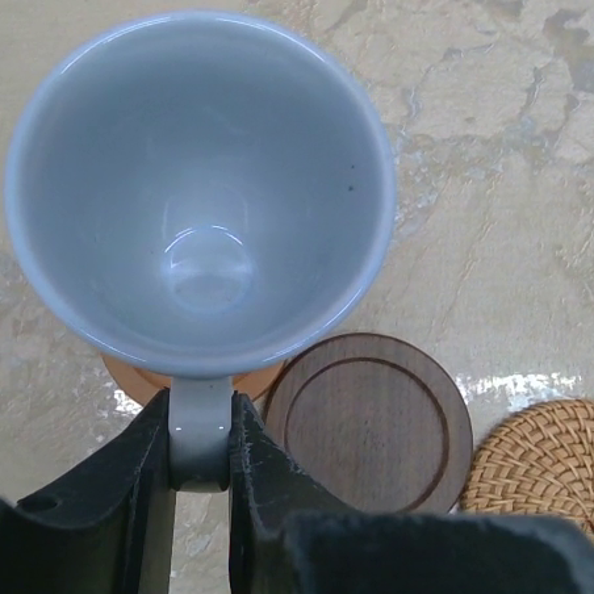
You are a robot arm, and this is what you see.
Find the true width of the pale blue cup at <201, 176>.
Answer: approximately 8.0 cm
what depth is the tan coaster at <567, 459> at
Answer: approximately 21.3 cm
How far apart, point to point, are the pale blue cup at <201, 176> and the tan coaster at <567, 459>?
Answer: approximately 19.1 cm
